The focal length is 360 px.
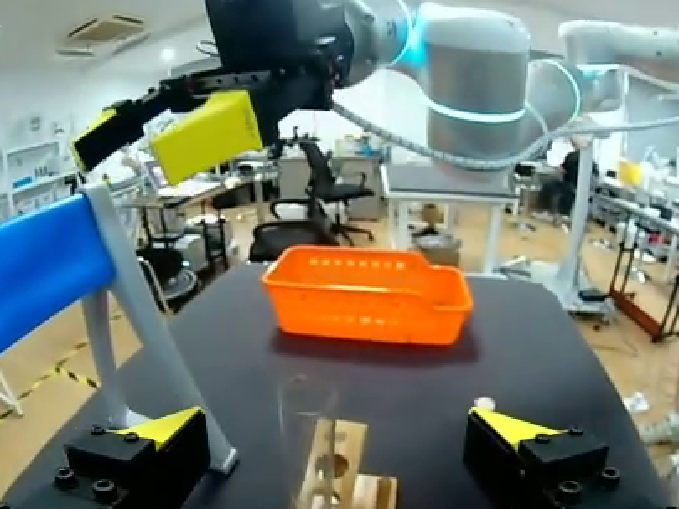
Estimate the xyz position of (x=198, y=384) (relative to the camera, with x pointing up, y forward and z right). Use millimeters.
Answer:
(-163, 405, -179)

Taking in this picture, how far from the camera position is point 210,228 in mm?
2683

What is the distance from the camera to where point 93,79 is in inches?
150.19

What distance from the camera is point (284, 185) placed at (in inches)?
157.21

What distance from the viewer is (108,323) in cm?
27.5

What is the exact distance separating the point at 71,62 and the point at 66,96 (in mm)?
527

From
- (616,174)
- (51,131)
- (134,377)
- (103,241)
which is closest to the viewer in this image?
(103,241)

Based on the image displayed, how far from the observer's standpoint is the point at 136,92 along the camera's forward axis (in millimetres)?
4735

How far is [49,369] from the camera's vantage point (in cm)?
147.0

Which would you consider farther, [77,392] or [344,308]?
[77,392]

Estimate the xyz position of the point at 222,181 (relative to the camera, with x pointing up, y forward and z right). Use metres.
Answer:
(0.485, 2.208, -0.761)

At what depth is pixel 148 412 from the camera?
348 mm

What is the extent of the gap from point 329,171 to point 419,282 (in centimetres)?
233.0

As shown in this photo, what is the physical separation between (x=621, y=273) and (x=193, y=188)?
3.611 metres

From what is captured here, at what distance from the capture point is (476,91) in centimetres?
27.2

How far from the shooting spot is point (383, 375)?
0.425 metres

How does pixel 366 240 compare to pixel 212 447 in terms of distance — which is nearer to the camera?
pixel 212 447

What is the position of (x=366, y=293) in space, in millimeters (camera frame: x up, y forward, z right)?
(-51, 459, 35)

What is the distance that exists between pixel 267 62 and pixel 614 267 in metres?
3.801

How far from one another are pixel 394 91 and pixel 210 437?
5.179 meters

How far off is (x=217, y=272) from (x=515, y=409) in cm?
254.7

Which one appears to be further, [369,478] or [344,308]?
[344,308]

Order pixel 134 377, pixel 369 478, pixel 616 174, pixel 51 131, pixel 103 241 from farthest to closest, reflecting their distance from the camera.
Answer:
pixel 616 174
pixel 51 131
pixel 134 377
pixel 369 478
pixel 103 241
